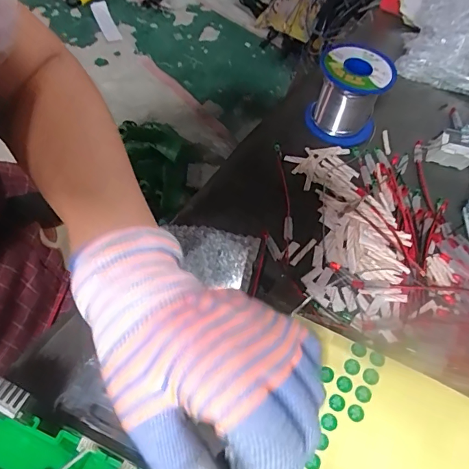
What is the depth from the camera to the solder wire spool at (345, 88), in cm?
38.0
